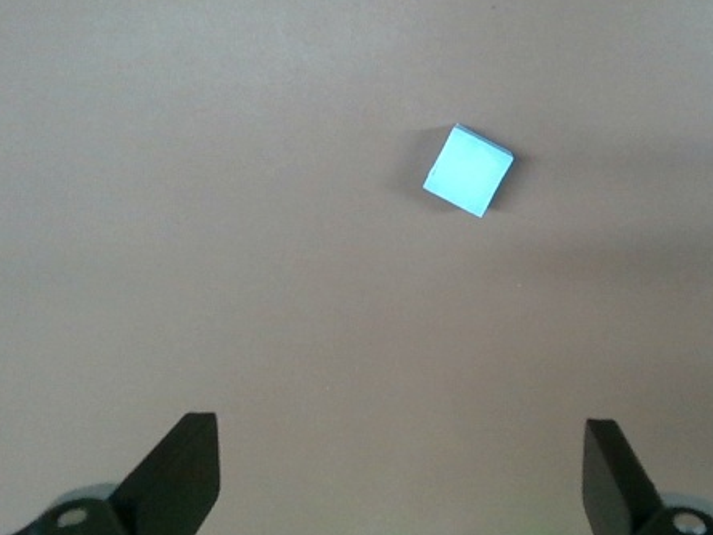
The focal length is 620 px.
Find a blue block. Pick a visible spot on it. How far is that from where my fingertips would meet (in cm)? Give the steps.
Where the fingertips would meet: at (401, 454), depth ≈ 16.4 cm
Blue block: at (470, 168), depth ≈ 55.3 cm
Ahead = object depth - fingertip depth = 55.3 - 16.4 = 38.9 cm
Right of the fingertips ≈ 3.6 cm
Down from the fingertips ≈ -10.8 cm
Total distance = √(ahead² + right² + down²) = √(38.9² + 3.6² + (-10.8)²) = 40.5 cm
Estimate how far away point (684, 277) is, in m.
0.624
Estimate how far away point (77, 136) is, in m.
0.619
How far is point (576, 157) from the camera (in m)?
0.604
